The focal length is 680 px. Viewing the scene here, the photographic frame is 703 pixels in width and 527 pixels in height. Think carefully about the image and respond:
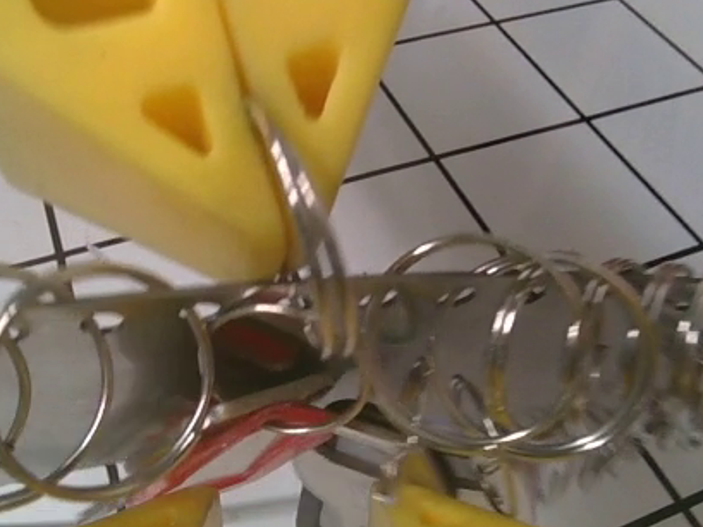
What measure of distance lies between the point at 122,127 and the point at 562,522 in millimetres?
254

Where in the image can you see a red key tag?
[253, 440]

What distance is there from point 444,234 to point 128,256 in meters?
0.15

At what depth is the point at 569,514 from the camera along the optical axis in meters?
0.26

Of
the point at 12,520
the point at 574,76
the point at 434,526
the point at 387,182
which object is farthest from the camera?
the point at 574,76

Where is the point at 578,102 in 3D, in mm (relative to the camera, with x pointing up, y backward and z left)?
(96, -417, -133)

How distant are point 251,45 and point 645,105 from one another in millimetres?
416

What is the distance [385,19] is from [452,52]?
15.51 inches

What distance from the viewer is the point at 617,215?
36.4 centimetres

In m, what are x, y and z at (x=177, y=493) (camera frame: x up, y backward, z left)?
(-0.029, -0.084, 0.022)

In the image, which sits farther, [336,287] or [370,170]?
[370,170]

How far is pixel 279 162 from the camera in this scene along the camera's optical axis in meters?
0.06

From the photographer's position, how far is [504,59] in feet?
1.43

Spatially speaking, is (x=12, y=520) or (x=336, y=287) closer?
(x=336, y=287)

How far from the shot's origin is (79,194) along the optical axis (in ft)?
0.22

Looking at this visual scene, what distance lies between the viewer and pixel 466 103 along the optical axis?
405mm

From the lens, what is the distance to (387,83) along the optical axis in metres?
0.41

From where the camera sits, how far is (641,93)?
1.407ft
